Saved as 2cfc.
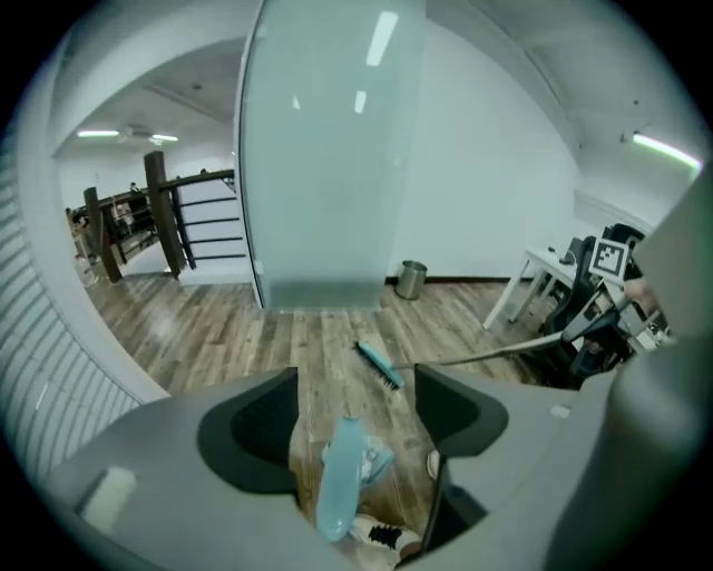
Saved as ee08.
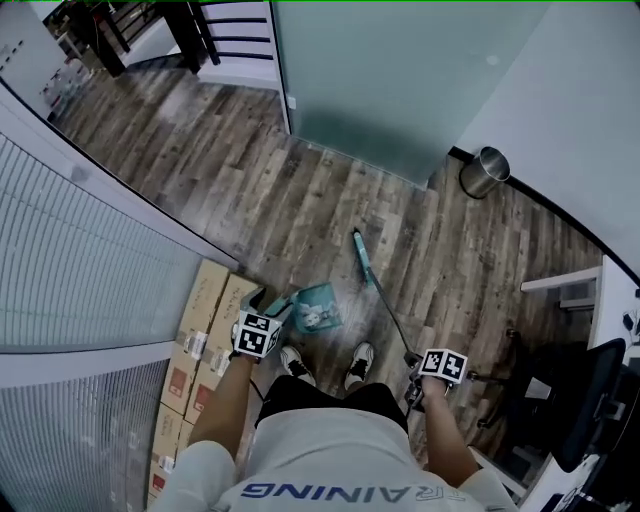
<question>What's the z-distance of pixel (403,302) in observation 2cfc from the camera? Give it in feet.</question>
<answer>4.7</answer>
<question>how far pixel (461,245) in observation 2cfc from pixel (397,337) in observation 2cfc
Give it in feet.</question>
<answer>4.1</answer>
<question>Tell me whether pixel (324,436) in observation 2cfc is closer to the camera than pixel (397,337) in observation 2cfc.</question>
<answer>Yes</answer>
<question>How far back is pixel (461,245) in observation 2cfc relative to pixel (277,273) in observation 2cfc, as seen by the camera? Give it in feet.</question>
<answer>1.8</answer>
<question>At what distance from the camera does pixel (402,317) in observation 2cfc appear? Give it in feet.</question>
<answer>4.2</answer>
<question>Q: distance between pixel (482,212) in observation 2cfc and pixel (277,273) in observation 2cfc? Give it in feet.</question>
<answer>6.5</answer>
